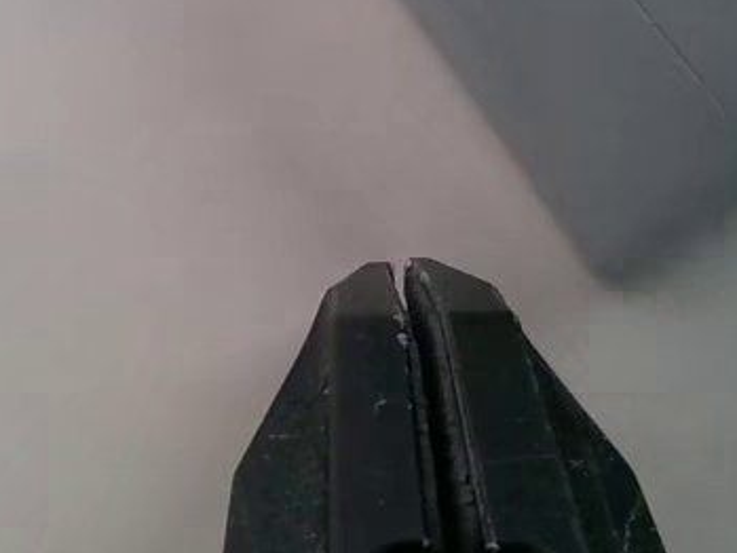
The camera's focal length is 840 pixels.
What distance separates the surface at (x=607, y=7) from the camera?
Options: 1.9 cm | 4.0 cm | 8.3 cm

8.3 cm

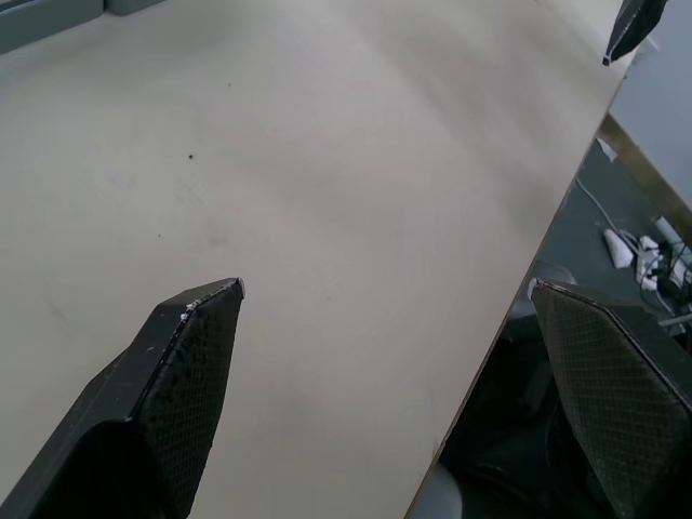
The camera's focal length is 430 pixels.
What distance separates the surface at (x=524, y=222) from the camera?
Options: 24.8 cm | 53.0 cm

24.8 cm

